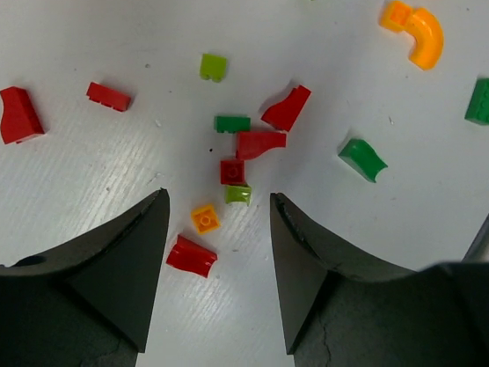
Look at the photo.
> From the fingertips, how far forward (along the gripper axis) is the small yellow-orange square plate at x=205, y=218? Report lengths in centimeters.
3.7cm
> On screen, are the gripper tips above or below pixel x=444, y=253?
Above
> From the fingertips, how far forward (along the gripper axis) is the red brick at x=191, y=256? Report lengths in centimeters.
1.6cm
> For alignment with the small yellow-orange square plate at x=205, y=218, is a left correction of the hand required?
Yes
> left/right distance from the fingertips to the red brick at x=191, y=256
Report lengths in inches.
Left: 0.9in
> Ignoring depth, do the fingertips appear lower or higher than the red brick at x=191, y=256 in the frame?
Higher
